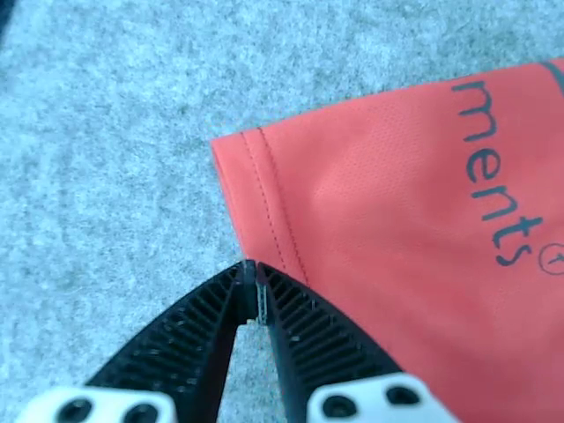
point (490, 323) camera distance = 141 millimeters
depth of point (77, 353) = 148 millimeters
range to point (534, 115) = 142 millimeters
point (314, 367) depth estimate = 85 millimeters
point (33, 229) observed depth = 149 millimeters
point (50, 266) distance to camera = 149 millimeters
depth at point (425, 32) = 156 millimeters
